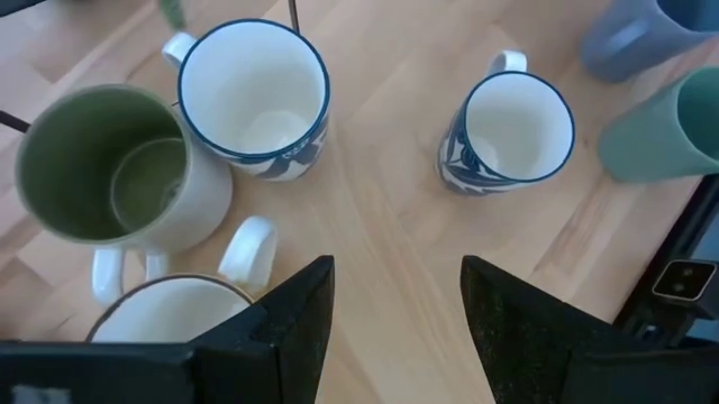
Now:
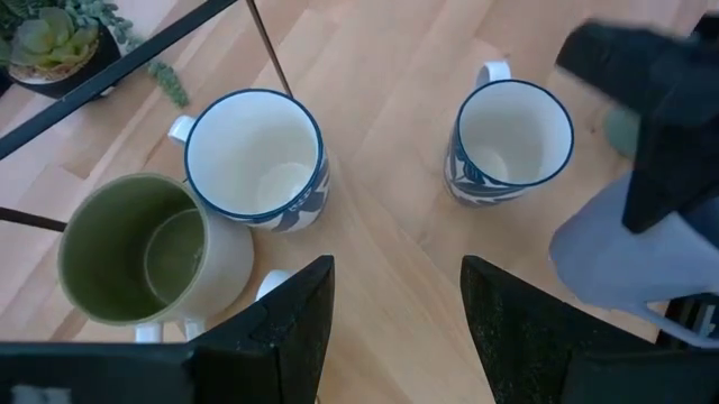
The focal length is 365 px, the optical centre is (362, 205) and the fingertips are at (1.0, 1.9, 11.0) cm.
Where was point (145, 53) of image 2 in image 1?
out of view
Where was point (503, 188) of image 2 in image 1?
[496, 180]
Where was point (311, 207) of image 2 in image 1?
[303, 158]
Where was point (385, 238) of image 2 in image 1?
[369, 207]
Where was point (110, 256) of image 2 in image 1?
[76, 169]
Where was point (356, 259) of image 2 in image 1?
[336, 224]
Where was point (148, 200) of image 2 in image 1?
[129, 117]
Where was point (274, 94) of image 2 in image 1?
[286, 30]
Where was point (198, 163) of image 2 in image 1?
[193, 88]
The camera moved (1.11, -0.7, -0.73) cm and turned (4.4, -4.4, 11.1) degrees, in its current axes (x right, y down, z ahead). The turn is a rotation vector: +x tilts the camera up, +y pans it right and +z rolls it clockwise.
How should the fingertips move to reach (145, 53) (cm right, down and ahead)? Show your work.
Same point in image 1: out of view, so can't triangulate
Estimated depth ≈ 20.0 cm
Right of the camera ≈ -12.1 cm
Down from the camera ≈ -8.5 cm
Offset = (right, down, depth) − fingertips = (-12.1, -8.5, 20.0) − (1.0, 1.9, 11.0) = (-13.1, -10.4, 9.0) cm
Is that point where the fingertips would close? no
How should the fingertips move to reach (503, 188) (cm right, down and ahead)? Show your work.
Same point in image 1: (496, 180)
Lens distortion: small
With the camera's turn undone = (496, 180) rotated by (-4.4, 4.4, -11.1) degrees = (523, 179)
Shift in x = 523 − 503 = 20 px
Pixels from centre = 523 − 362 = 161 px
Depth = (focal length × move right − pixels from centre × move ahead) / shift = (365 × 1.11 − 161 × (-0.73)) / 20 = (405.15 − (-117.53)) / 20 = 522.68 / 20 = 26.1 cm
Right of the camera = (x − centre x) × depth / focal length = (503 − 362) × 26.1 / 365 = 10.1 cm
Down from the camera = (y − centre y) × depth / focal length = (188 − 205) × 26.1 / 365 = -1.2 cm
Offset = (right, down, depth) − fingertips = (10.1, -1.2, 26.1) − (1.0, 1.9, 11.0) = (9.1, -3.1, 15.1) cm
Is that point where the fingertips would close? no
